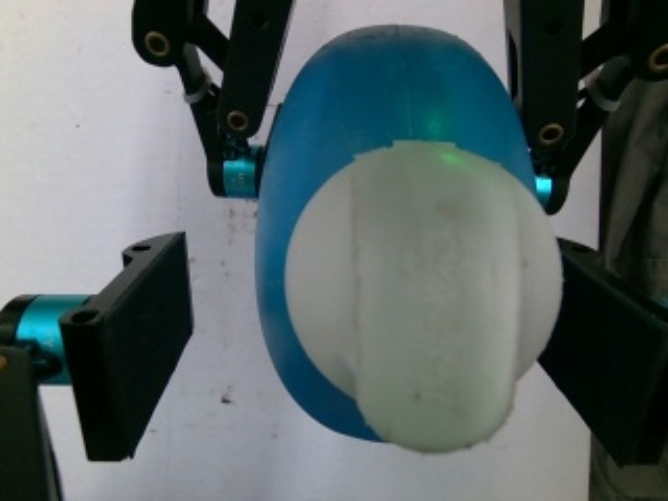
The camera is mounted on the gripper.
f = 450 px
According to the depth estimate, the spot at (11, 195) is 32 centimetres from the camera.
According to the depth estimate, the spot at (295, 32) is 33 centimetres from the camera.
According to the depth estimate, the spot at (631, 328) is 8 centimetres from the camera.
